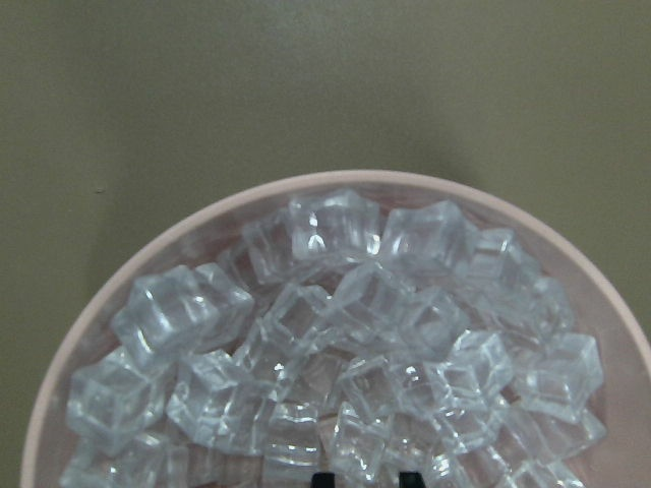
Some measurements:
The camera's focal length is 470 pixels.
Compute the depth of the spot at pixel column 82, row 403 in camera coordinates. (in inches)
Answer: 5.7 in
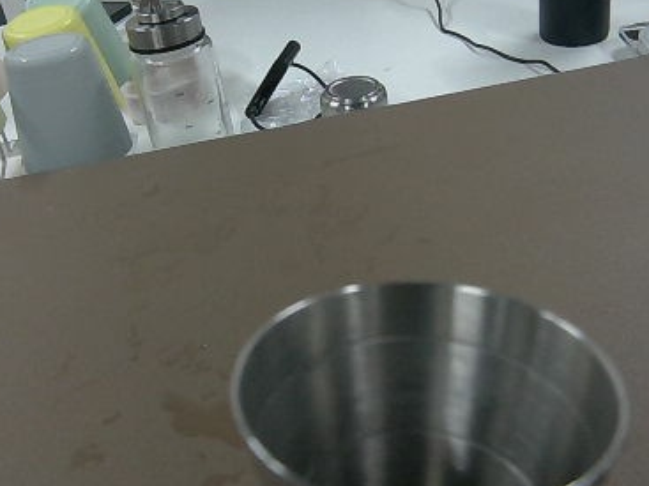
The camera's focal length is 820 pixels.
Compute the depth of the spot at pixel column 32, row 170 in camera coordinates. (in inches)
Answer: 21.9 in
